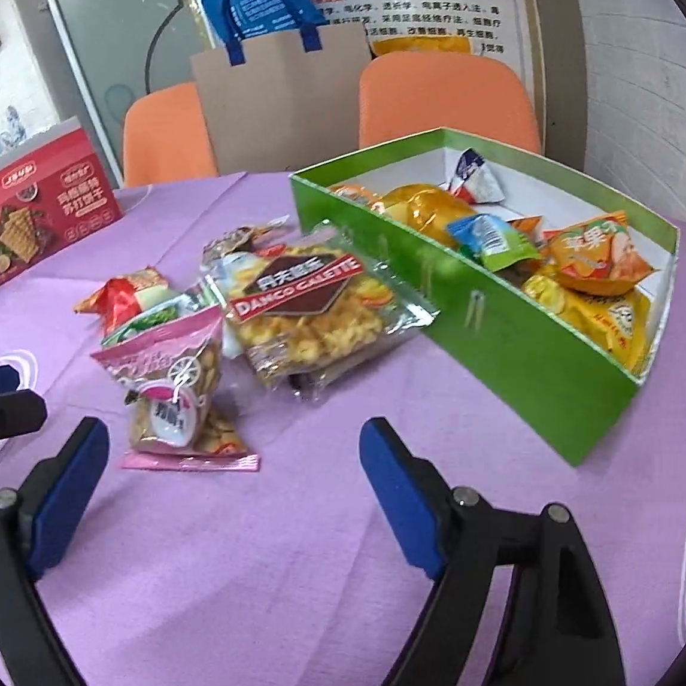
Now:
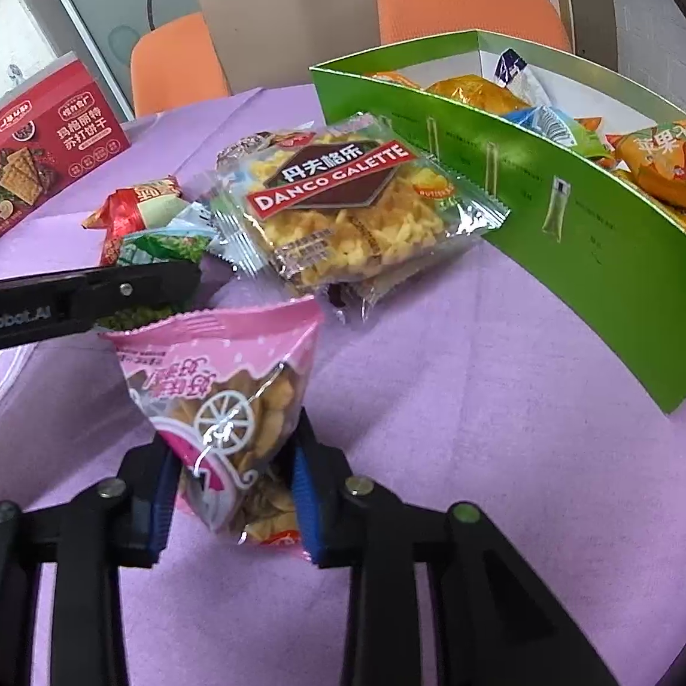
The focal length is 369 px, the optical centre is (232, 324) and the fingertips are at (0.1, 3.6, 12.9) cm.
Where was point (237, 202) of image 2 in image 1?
[220, 298]
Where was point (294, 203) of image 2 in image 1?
[266, 310]
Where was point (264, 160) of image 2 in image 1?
[244, 267]
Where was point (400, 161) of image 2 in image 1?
[351, 273]
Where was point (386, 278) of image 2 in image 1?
[336, 367]
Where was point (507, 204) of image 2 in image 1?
[437, 305]
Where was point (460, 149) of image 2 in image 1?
[403, 261]
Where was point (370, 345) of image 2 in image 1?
[320, 418]
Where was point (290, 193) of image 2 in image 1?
[263, 300]
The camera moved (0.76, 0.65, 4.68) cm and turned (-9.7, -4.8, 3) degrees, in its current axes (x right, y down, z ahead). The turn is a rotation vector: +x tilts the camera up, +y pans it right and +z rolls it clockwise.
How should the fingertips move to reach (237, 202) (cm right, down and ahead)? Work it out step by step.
In image 1: (220, 298)
Lens distortion: too large to triangulate
Estimated depth ≈ 15.9 cm
Right of the camera = (x - centre x) · depth / focal length = (237 - 232) · 15.9 / 369 = 0.2 cm
Down from the camera = (y - centre y) · depth / focal length = (202 - 324) · 15.9 / 369 = -5.3 cm
From the fingertips = (right, down, depth) - fingertips = (0.2, -5.3, 15.9) - (0.1, 3.6, 12.9) = (0.1, -8.9, 3.0) cm
Between the fingers? no
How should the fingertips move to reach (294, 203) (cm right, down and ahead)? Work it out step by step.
In image 1: (266, 310)
Lens distortion: too large to triangulate
Estimated depth ≈ 14.2 cm
Right of the camera ≈ 2.5 cm
Down from the camera ≈ -4.9 cm
From the fingertips = (right, down, depth) - fingertips = (2.5, -4.9, 14.2) - (0.1, 3.6, 12.9) = (2.4, -8.5, 1.3) cm
Between the fingers? no
